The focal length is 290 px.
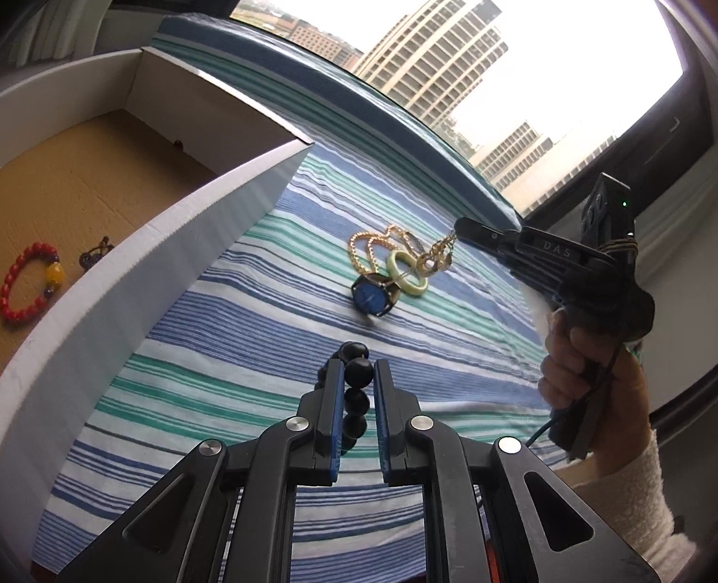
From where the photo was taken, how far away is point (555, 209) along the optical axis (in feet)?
3.072

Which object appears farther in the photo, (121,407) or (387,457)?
(121,407)

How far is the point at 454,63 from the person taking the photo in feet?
2.302

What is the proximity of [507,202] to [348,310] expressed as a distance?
87.1cm

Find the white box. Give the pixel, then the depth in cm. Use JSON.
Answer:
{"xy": [174, 239], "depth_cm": 12.4}

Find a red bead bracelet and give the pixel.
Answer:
(28, 285)

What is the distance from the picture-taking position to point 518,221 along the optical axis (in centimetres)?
89.7

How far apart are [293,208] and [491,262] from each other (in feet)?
2.067

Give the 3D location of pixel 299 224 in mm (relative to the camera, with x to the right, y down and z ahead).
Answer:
(-72, -81, 336)

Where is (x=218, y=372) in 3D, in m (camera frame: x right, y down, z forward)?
(-0.105, 0.060, 0.188)

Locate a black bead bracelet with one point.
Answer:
[357, 396]

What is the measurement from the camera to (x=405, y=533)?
0.192m

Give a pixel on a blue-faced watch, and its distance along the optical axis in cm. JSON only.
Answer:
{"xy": [373, 297], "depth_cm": 30.8}

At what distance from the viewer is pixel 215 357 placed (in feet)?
0.633

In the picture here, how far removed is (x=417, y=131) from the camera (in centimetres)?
61.2

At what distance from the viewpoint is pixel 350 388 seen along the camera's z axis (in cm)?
12.3

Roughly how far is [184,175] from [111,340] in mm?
224

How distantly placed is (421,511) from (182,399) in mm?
239

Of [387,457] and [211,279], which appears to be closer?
[387,457]

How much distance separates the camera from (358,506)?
189 mm

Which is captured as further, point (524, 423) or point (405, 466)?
point (524, 423)
